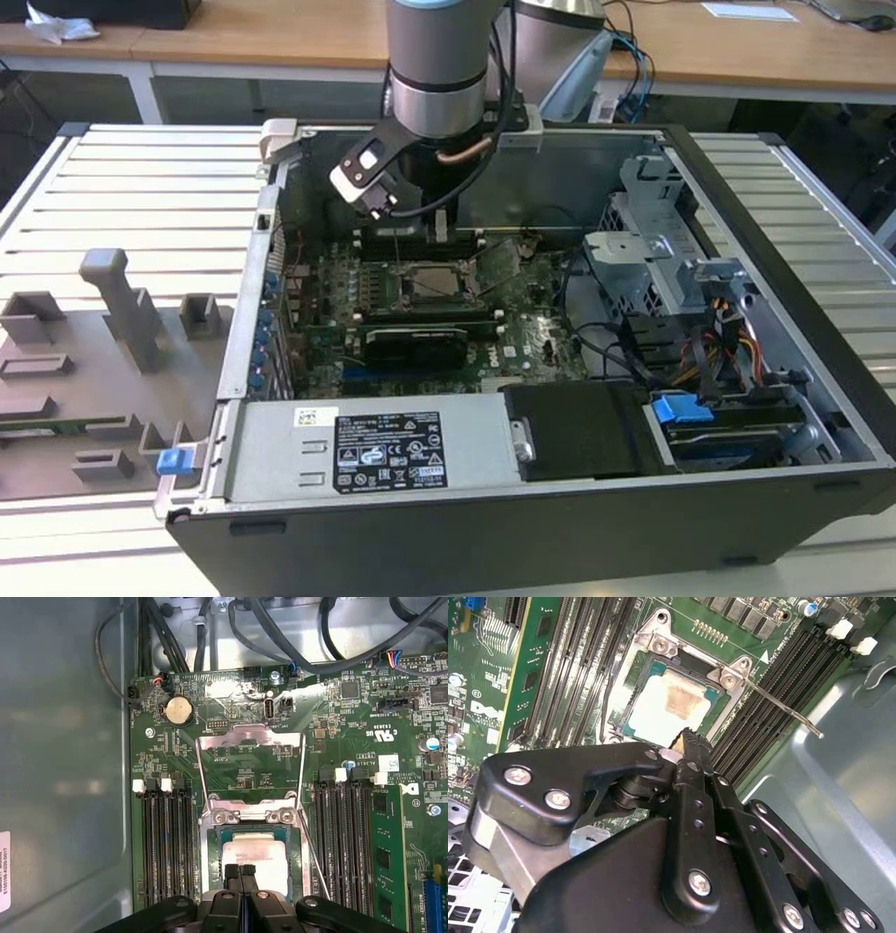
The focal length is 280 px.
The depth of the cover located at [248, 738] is 20.1 cm.
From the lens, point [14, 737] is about 11.0 cm away.
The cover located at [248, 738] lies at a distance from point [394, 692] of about 10.5 cm.
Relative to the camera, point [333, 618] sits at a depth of 21.1 cm.
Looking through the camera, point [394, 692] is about 19.1 cm away.
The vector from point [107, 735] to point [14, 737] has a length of 7.6 cm.
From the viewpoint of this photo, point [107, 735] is 18.5 cm away.
